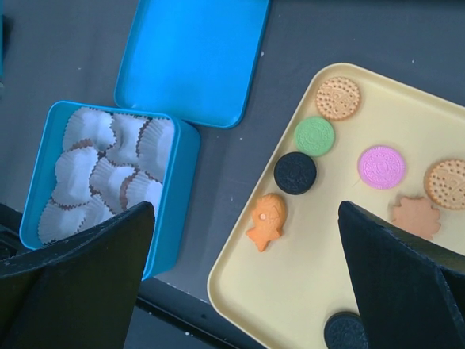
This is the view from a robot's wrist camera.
### If a divider were set up midway between the blue lid and the orange cookie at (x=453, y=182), which compartment would the orange cookie end up in, from the camera's view: right or left?
right

### Of the two sideways gaps around the orange cookie, is the gap to the left border the smaller one?
no

### Suppose the wrist-camera picture is spun 180 degrees. Of the blue lid or the orange cookie, which ends up closer to the image's top?
the orange cookie

